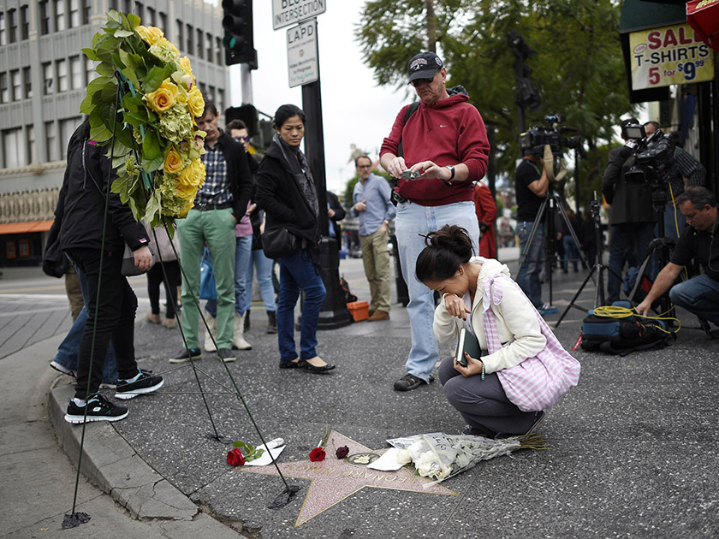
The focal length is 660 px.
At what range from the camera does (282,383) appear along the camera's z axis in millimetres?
4842

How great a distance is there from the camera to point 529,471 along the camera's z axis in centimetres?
295

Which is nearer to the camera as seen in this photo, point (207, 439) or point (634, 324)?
point (207, 439)

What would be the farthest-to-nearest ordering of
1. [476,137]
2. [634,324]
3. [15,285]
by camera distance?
1. [15,285]
2. [634,324]
3. [476,137]

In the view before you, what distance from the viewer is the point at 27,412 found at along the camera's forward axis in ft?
15.4

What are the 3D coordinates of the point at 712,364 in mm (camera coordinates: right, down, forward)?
(2438, 659, 4557)

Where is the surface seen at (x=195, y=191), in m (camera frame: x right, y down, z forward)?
(-0.78, -0.37, 3.15)

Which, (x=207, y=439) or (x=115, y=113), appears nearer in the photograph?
(x=115, y=113)

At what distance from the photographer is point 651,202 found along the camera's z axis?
21.3 feet

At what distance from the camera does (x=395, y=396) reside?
4310mm

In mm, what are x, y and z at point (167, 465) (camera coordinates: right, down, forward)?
(-961, 982, 3329)

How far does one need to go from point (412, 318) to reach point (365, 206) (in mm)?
4001

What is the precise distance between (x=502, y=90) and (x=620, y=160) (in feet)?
27.9

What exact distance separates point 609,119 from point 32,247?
3355 centimetres

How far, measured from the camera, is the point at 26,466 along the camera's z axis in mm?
3627

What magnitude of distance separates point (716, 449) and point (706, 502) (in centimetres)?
59

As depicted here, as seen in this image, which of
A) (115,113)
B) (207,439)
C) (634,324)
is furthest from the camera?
(634,324)

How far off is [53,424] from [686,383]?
409 centimetres

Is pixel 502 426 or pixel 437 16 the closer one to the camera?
pixel 502 426

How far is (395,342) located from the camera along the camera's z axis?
20.8ft

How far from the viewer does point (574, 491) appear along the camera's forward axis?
8.88 ft

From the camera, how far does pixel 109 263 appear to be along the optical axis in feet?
13.5

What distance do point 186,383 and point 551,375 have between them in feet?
9.43
